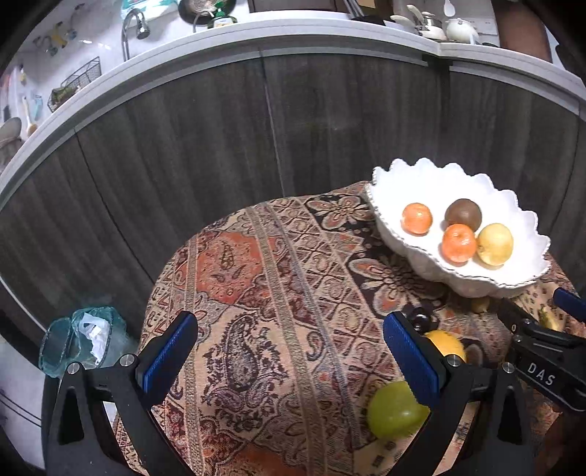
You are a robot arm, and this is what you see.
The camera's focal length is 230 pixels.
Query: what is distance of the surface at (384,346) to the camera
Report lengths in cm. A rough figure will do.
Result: 18 cm.
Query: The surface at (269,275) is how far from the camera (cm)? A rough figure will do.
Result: 26 cm.
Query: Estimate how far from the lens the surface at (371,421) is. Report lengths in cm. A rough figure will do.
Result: 11 cm.
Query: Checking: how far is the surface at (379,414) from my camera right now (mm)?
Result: 111 mm.
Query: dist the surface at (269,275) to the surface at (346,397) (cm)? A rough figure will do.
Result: 16 cm.
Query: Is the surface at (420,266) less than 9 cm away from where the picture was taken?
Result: No.
